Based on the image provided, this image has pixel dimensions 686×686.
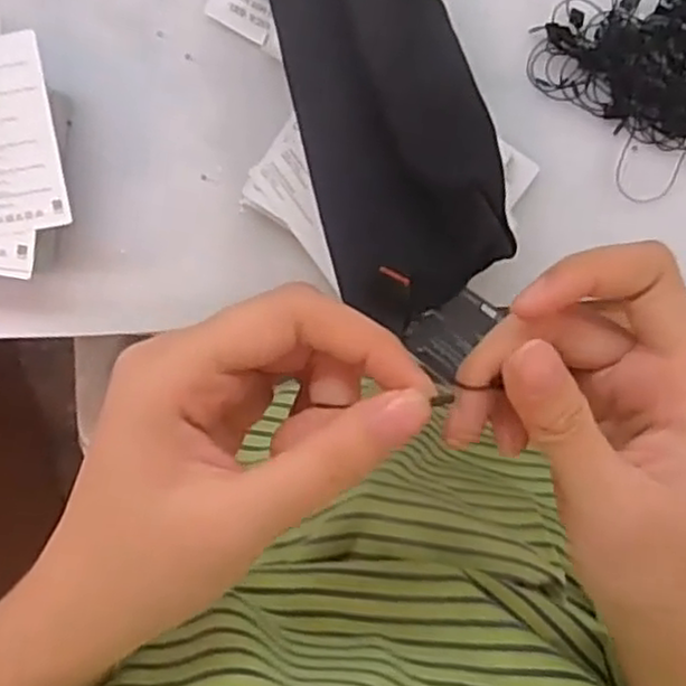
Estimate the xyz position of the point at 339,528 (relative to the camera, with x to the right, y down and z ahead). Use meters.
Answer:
(0.001, 0.078, 0.337)

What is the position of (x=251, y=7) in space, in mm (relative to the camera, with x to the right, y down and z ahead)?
(-43, -165, 387)

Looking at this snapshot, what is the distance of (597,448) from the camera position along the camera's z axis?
20.7cm

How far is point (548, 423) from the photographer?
8.09 inches

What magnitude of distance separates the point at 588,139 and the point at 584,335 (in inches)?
7.62

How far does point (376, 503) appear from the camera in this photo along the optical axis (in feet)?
1.108

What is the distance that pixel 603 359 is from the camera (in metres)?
0.223

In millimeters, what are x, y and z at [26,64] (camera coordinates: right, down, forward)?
(-140, -127, 374)

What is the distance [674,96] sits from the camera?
36.7 cm

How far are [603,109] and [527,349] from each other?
227 millimetres

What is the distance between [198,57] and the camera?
39.6 cm

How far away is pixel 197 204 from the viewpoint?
40.8 cm

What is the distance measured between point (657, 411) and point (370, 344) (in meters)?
0.084

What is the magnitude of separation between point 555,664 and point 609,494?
0.399 feet

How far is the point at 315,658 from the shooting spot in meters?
0.278

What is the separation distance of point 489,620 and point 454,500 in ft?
0.197

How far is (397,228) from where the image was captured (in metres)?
0.292
